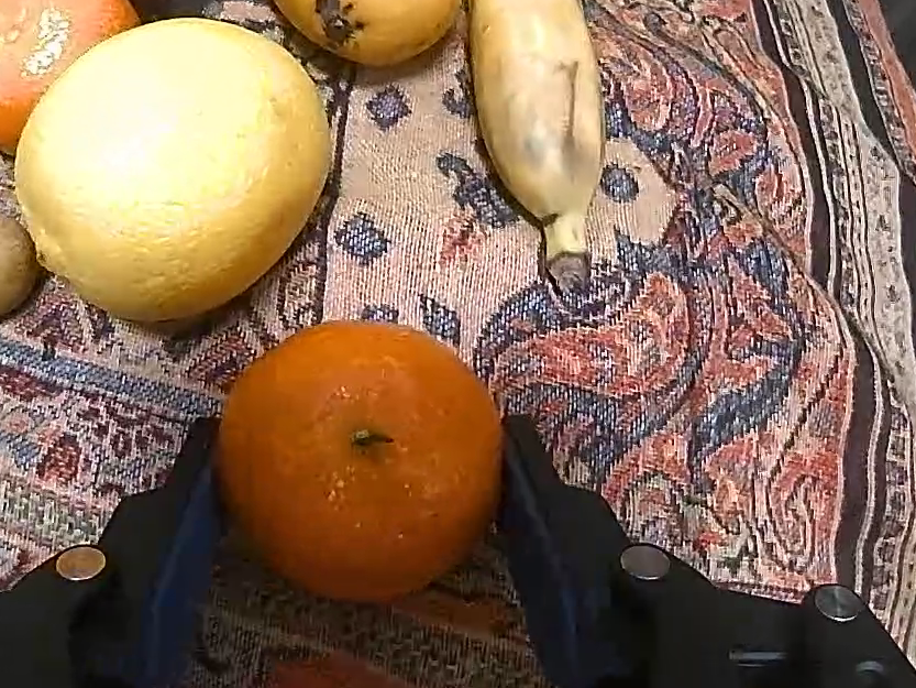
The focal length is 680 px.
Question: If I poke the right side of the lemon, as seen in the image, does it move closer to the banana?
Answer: no

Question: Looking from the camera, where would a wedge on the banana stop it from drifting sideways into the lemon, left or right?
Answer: left

